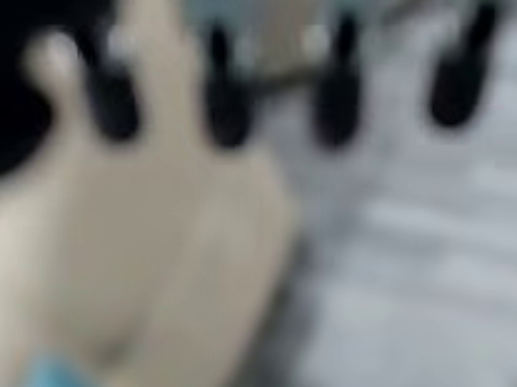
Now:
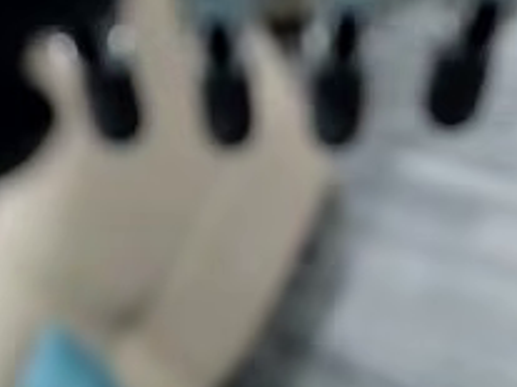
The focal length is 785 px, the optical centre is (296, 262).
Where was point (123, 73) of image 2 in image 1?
on the gripper
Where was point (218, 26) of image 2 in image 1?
on the gripper
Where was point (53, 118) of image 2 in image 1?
on the gripper
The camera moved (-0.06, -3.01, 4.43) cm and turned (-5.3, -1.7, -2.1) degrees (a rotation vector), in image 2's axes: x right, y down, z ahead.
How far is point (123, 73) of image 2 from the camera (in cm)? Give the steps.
Match in image 1: it moves with the camera, so can't triangulate
Estimated depth ~ 14.7 cm
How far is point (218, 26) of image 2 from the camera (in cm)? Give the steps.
Match in image 1: it moves with the camera, so can't triangulate
Estimated depth ~ 14.1 cm
